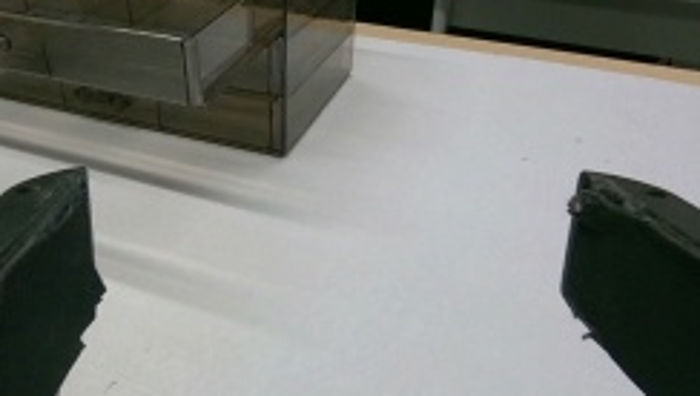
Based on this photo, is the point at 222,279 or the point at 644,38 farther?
the point at 644,38

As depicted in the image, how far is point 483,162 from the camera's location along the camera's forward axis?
35.7 centimetres

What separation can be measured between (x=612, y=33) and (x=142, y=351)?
66.93 inches

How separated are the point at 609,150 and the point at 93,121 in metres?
0.307

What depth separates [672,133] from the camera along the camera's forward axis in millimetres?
401

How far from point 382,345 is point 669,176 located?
0.687 feet

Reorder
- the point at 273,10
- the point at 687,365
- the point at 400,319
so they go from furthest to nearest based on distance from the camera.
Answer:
1. the point at 273,10
2. the point at 400,319
3. the point at 687,365

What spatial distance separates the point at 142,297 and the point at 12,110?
20.9 centimetres

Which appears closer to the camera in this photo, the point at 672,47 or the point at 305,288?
the point at 305,288

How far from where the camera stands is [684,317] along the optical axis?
80 millimetres

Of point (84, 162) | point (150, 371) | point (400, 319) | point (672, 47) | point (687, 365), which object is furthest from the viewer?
point (672, 47)

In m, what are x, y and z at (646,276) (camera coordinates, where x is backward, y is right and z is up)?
(-0.086, 0.038, -0.010)

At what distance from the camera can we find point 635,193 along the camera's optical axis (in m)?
0.093

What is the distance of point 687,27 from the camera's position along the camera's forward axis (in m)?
1.597

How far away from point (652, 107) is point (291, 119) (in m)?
0.247

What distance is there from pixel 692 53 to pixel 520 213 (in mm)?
1549

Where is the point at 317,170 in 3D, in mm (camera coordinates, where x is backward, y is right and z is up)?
(-337, -19, 15)

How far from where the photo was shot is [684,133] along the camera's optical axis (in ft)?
1.318

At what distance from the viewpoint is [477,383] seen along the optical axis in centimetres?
22.6

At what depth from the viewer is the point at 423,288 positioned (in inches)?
10.44

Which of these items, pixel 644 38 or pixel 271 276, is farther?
pixel 644 38

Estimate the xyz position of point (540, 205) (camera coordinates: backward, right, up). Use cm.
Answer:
(-32.4, 9.3, -0.3)

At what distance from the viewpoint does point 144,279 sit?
25.6cm
